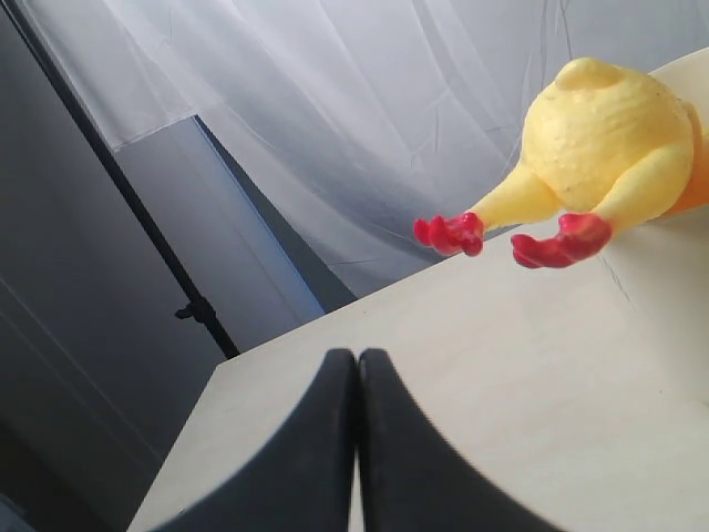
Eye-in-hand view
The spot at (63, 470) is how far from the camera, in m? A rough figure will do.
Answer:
1.33
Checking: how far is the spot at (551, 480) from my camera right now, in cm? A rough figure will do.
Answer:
35
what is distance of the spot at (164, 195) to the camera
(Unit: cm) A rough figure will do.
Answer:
109
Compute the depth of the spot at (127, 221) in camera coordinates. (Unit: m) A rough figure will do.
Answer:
1.09
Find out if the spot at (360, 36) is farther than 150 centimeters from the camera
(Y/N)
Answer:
N
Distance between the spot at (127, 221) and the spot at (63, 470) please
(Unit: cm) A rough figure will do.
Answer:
69
